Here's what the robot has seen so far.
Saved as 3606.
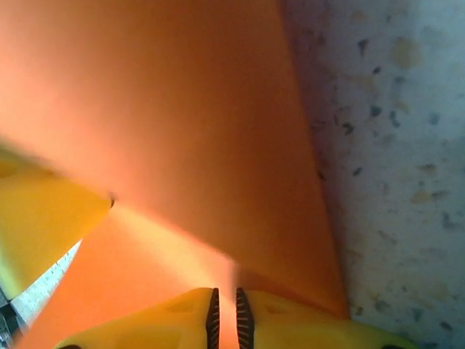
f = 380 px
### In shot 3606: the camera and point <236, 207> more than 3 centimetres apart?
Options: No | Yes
Yes

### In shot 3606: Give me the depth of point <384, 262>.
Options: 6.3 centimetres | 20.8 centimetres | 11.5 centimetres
6.3 centimetres

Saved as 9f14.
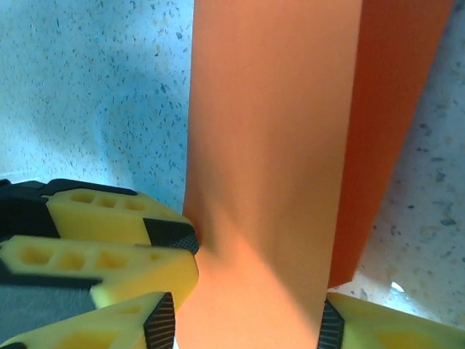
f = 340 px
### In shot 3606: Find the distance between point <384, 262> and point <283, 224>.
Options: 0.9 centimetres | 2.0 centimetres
2.0 centimetres

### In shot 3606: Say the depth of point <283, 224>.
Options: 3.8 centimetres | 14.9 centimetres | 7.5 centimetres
7.5 centimetres

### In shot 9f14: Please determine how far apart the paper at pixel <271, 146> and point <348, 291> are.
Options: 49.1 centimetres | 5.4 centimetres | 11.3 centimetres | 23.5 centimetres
5.4 centimetres

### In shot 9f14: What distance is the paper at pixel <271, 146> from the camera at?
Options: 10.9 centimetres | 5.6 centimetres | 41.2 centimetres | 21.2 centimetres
10.9 centimetres

